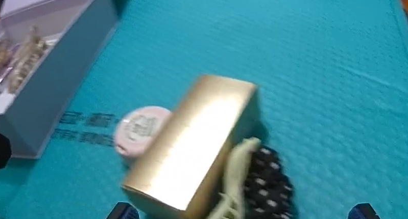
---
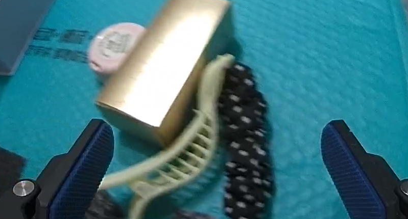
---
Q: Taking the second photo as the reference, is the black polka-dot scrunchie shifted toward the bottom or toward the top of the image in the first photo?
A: toward the bottom
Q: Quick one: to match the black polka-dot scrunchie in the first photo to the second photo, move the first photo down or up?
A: up
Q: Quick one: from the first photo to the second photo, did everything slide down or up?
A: up
